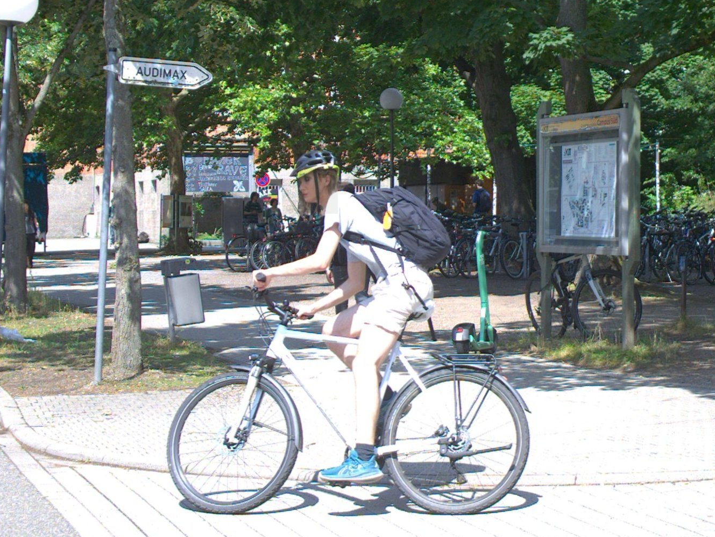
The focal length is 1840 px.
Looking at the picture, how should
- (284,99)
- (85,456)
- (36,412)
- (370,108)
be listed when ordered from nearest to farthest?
(85,456) → (36,412) → (284,99) → (370,108)

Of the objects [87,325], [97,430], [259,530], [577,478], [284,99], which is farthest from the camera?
[284,99]

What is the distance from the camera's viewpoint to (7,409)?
14.6 m

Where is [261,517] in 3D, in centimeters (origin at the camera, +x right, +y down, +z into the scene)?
(-47, 121, 908)

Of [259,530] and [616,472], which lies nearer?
[259,530]

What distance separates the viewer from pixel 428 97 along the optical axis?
2052 inches

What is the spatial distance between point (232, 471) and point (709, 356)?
7198 millimetres

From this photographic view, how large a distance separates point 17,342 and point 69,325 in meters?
2.45

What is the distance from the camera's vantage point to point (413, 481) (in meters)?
8.76

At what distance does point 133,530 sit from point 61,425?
14.1 feet

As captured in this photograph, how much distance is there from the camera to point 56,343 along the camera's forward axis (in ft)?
62.5

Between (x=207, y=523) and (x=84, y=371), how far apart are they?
23.4 feet

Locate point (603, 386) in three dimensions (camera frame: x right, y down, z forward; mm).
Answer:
(1872, 895, 14018)

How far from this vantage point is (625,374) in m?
14.8

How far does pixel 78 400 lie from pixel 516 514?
231 inches

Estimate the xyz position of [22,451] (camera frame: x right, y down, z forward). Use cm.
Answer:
(-216, 117, 1194)

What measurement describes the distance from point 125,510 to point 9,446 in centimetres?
290

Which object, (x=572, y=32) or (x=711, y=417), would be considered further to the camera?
(x=572, y=32)

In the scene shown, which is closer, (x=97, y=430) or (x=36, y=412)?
(x=97, y=430)

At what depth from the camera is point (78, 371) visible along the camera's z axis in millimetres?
16190

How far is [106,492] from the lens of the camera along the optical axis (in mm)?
10039

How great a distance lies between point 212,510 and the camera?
30.6ft

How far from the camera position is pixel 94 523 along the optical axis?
356 inches
